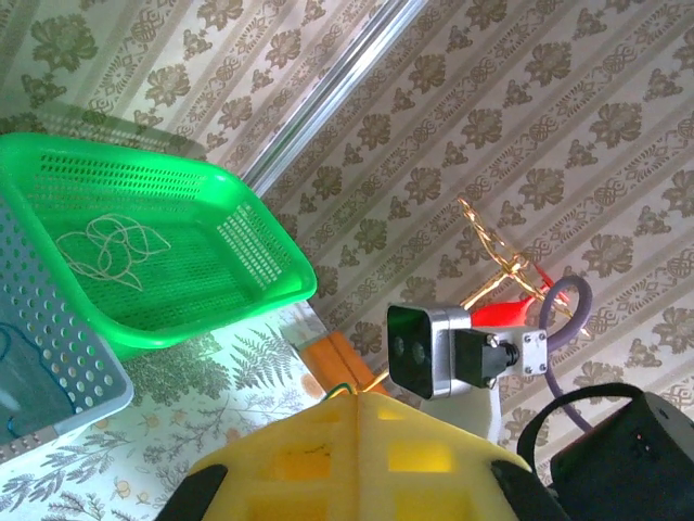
Query: Depth reading at the surface at (x=142, y=188)?
a: 0.268 m
b: 0.058 m
c: 0.575 m
d: 0.125 m
Result: c: 0.575 m
Query: How far off is the surface at (x=467, y=142) from whoever took this picture?
a: 1.362 m
b: 0.717 m
Result: b: 0.717 m
Query: camera to the surface at (x=399, y=271) distance pls
a: 0.778 m
b: 0.197 m
c: 0.099 m
d: 0.392 m
Result: a: 0.778 m
Query: hey which is further back, the surface at (x=110, y=267) or the surface at (x=480, y=382)
a: the surface at (x=110, y=267)
b: the surface at (x=480, y=382)
Result: a: the surface at (x=110, y=267)
Query: How distant is the surface at (x=399, y=271) from the surface at (x=142, y=188)?
a: 0.741 m
b: 1.242 m
c: 0.443 m
Result: c: 0.443 m
